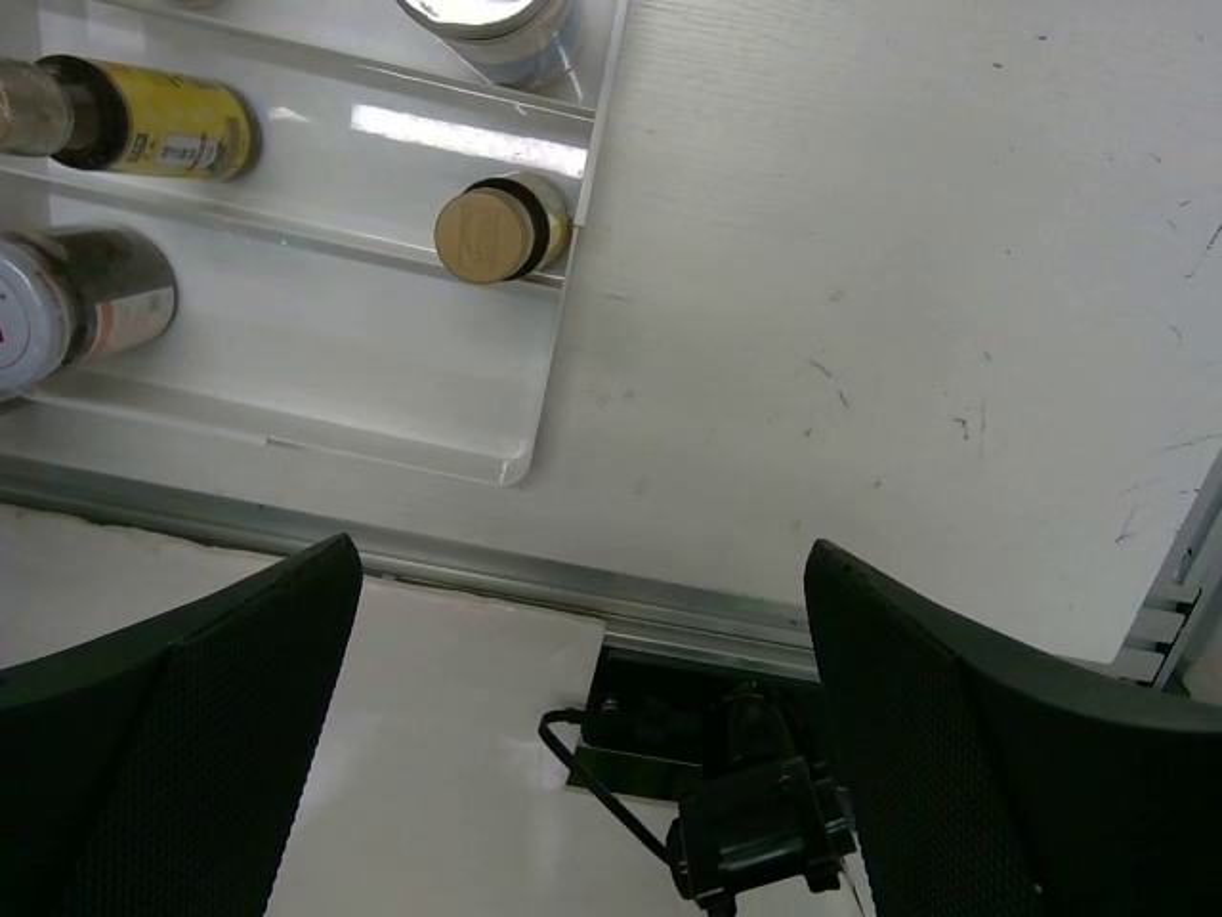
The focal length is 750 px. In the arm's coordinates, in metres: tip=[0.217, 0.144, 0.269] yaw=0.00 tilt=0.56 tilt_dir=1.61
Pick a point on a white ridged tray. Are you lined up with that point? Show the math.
White ridged tray: at (325, 333)
Where the gripper would land: (614, 343)
Gap right in the image ≈ -0.152 m
Gap up in the image ≈ 0.005 m
Image right, in the arm's axes = (cos(yaw), sin(yaw)) = (cos(0.00), sin(0.00)) = (1.000, 0.000)
Image up, in the arm's axes = (-sin(yaw), cos(yaw)) = (0.000, 1.000)
Move = gap right × image right + gap up × image up = -0.152 × (1.000, 0.000) + 0.005 × (0.000, 1.000) = (-0.152, 0.005) m
New position = tip + move = (0.217, 0.144) + (-0.152, 0.005) = (0.065, 0.149) m
Length of the move = √((-0.152)² + 0.005²) = 0.152 m
Lined up (within 0.02 m)? 0.152 ≥ 0.02, so no
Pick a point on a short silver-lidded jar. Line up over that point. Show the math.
Short silver-lidded jar: at (520, 42)
Where the gripper would land: (614, 343)
Gap right in the image ≈ -0.029 m
Gap up in the image ≈ 0.118 m
Image right, in the arm's axes = (cos(yaw), sin(yaw)) = (cos(0.00), sin(0.00)) = (1.000, 0.000)
Image up, in the arm's axes = (-sin(yaw), cos(yaw)) = (0.000, 1.000)
Move = gap right × image right + gap up × image up = -0.029 × (1.000, 0.000) + 0.118 × (0.000, 1.000) = (-0.029, 0.118) m
New position = tip + move = (0.217, 0.144) + (-0.029, 0.118) = (0.188, 0.262) m
Length of the move = √((-0.029)² + 0.118²) = 0.122 m
Lined up already (within 0.02 m)? 0.122 ≥ 0.02, so no
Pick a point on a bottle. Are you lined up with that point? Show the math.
Bottle: at (100, 115)
Where the gripper would land: (614, 343)
Gap right in the image ≈ -0.175 m
Gap up in the image ≈ 0.096 m
Image right, in the arm's axes = (cos(yaw), sin(yaw)) = (cos(0.00), sin(0.00)) = (1.000, 0.000)
Image up, in the arm's axes = (-sin(yaw), cos(yaw)) = (0.000, 1.000)
Move = gap right × image right + gap up × image up = -0.175 × (1.000, 0.000) + 0.096 × (0.000, 1.000) = (-0.175, 0.096) m
New position = tip + move = (0.217, 0.144) + (-0.175, 0.096) = (0.042, 0.240) m
Length of the move = √((-0.175)² + 0.096²) = 0.200 m
Lined up (within 0.02 m)? 0.200 ≥ 0.02, so no
